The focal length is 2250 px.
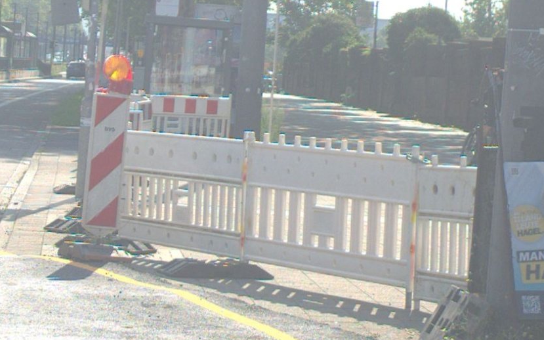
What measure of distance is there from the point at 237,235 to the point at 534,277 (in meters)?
6.42

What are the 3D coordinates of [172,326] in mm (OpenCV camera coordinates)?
(-591, 928, 13427)

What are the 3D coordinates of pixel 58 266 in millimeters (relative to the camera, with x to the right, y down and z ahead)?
(-1644, 737, 17299)

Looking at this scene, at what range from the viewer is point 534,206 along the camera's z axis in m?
11.7

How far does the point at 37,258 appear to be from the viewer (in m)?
18.5

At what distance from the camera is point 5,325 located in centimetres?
1336

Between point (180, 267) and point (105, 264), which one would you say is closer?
point (105, 264)

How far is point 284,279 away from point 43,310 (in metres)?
3.35

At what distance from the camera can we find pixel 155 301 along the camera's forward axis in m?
14.6

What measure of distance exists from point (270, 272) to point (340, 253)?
0.90 metres

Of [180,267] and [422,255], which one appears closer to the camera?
[422,255]

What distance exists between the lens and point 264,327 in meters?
13.5

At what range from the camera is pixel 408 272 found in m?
15.8

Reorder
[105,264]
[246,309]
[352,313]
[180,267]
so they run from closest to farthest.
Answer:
[246,309], [352,313], [105,264], [180,267]

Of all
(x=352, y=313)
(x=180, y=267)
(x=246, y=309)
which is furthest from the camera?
(x=180, y=267)

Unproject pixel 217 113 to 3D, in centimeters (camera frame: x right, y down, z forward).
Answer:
(-96, -99, 3981)

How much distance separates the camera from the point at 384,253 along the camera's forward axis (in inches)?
630

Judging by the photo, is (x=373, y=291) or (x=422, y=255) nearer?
(x=422, y=255)

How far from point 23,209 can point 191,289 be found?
27.3 ft

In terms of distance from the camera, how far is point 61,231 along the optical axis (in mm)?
21659

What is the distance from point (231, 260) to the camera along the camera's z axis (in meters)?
19.3

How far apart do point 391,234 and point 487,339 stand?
4.14 m

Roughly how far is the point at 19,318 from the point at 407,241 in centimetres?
316
